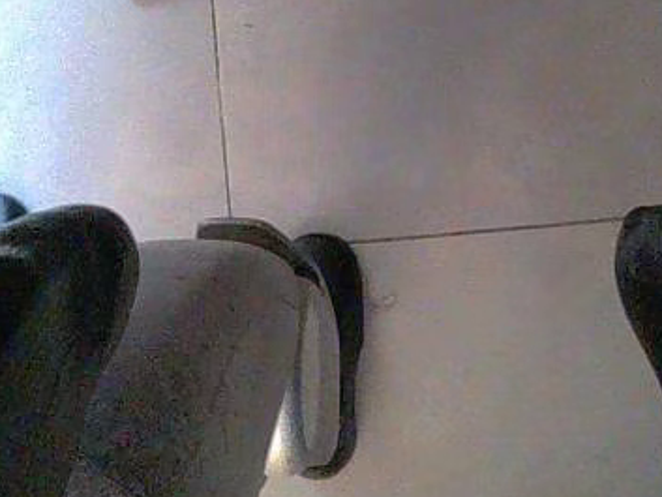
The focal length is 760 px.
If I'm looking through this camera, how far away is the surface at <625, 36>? It's 573 mm away.
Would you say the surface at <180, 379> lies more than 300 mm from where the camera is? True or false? False
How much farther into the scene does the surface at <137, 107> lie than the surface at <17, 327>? Around 542 mm deeper.
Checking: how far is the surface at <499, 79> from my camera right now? I'd estimate 584 mm.
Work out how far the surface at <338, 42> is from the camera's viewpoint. That's 591 mm.
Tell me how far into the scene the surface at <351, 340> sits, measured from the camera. The depth is 600 mm.
